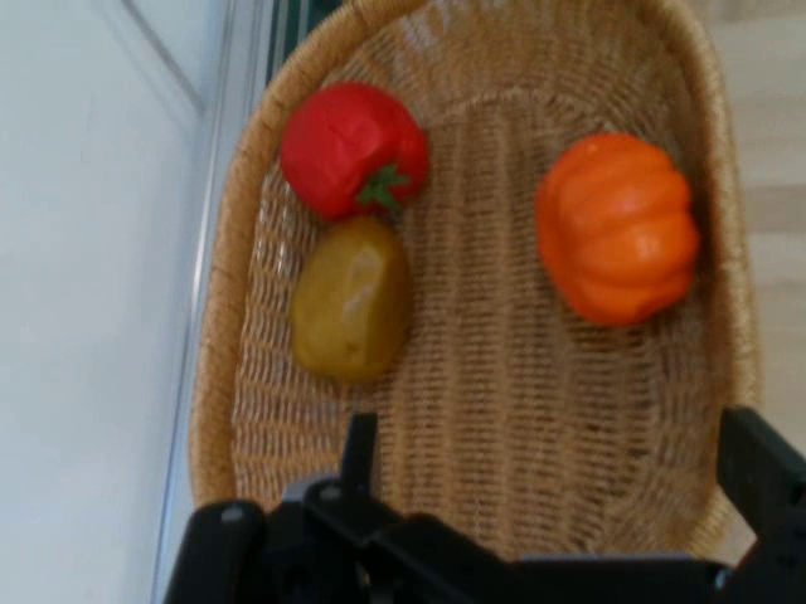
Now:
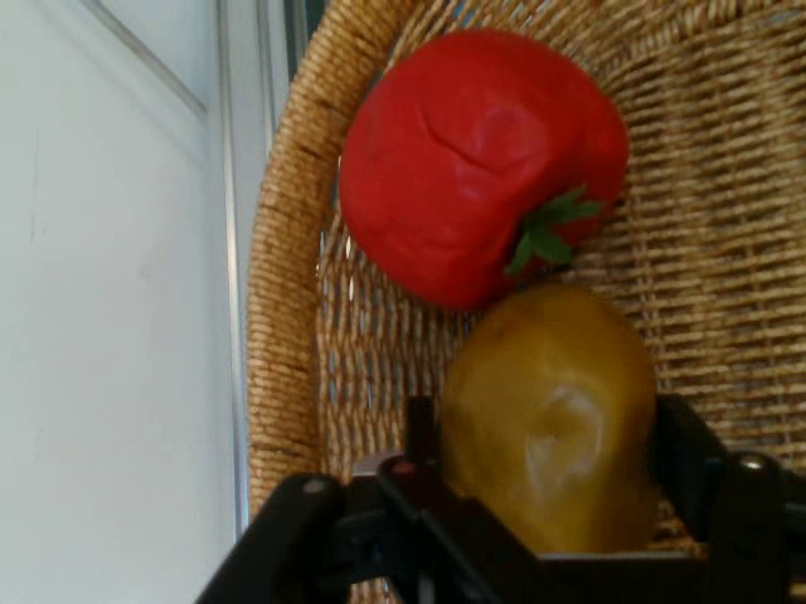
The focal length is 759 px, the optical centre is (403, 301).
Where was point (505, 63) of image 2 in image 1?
[369, 99]
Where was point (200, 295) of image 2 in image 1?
[177, 225]
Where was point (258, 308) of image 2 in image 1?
[226, 201]
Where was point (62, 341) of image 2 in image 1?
[88, 229]
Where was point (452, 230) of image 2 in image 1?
[332, 174]
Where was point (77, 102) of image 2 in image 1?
[120, 83]
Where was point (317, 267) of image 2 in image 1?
[262, 190]
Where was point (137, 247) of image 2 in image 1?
[143, 184]
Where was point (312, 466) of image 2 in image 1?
[242, 291]
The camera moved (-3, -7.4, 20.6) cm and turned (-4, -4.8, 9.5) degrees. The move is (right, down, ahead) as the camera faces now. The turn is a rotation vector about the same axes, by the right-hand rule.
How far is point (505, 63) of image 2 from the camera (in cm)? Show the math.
Match in image 1: (369, 99)
Lens distortion: small
Corrected for the turn = (369, 99) rotated by (4, 4.8, -9.5) degrees = (394, 45)
Parallax in x = 394 - 505 = -111 px
Pixels from centre = 394 - 403 = -9 px
Depth = (focal length * move right - pixels from centre * move ahead) / parallax = (759 * (-3) - (-9) * 20.6) / (-111) = (-2277 - (-185.4)) / (-111) = -2091.6 / (-111) = 18.8 cm
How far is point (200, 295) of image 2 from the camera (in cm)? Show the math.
Match in image 1: (177, 225)
Lens distortion: small
Corrected for the turn = (177, 225) rotated by (4, 4.8, -9.5) degrees = (229, 206)
Parallax in y = 206 - 295 = -89 px
Pixels from centre = 206 - 301 = -95 px
Depth = (focal length * move down - pixels from centre * move ahead) / parallax = (759 * (-7.4) - (-95) * 20.6) / (-89) = (-5616.6 - (-1957)) / (-89) = -3659.6 / (-89) = 41.1 cm
